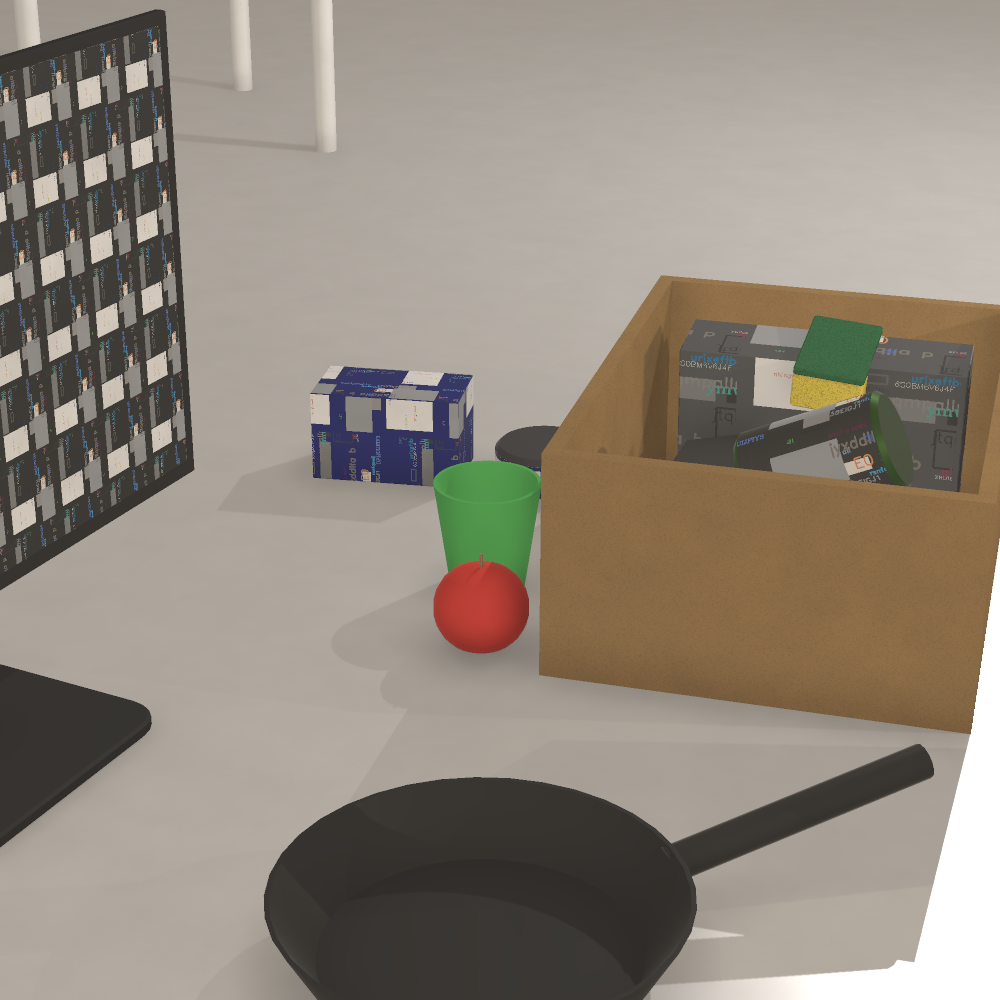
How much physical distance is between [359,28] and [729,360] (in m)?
2.028

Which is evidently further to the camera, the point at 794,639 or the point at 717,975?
the point at 794,639

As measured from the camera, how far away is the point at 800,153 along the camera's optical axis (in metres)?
2.781

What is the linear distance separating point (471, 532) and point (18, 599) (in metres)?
0.349

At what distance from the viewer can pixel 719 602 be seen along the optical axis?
4.664 feet

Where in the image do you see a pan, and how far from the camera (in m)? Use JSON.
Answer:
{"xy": [516, 886], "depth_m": 1.241}

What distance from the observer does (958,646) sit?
4.549 feet

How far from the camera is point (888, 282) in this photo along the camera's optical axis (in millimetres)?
2287

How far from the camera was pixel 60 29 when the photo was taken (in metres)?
3.499

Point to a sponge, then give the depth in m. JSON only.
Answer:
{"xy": [833, 362], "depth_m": 1.621}

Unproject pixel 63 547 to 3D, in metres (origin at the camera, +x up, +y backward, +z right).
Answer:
(-0.032, -1.418, -0.295)

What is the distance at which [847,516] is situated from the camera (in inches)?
53.98

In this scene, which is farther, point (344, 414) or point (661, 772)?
point (344, 414)

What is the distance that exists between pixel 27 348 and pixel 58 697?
0.816 feet

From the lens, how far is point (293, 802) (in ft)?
4.367

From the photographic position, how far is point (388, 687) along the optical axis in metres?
1.467

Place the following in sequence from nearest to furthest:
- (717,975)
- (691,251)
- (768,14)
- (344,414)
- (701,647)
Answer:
(717,975) < (701,647) < (344,414) < (691,251) < (768,14)

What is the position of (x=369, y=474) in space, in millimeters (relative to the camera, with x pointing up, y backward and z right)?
(22, -1788, -111)

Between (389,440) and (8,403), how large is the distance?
0.489 meters
